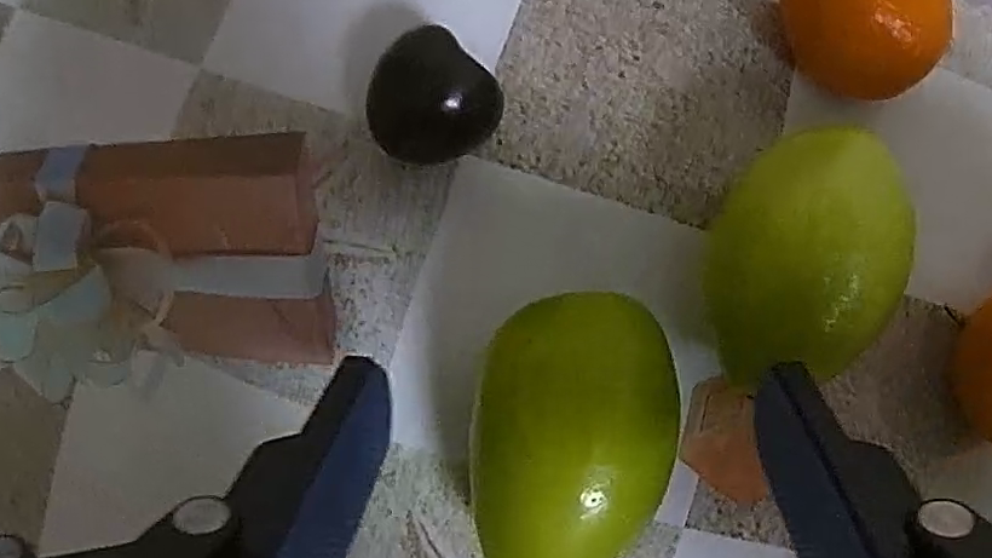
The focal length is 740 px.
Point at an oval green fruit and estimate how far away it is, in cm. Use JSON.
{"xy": [572, 461], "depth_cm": 11.0}
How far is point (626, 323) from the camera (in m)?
0.121
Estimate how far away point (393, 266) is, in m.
0.150
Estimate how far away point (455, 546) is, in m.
0.135
